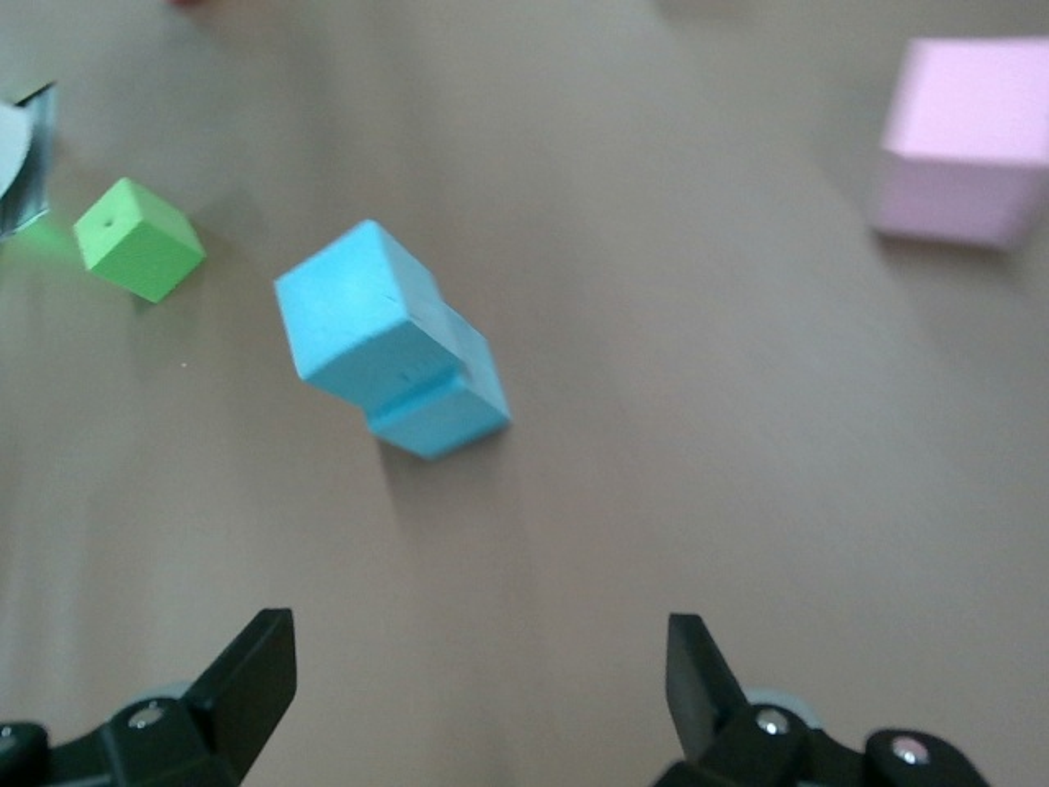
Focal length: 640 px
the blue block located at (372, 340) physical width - 3.2 inches
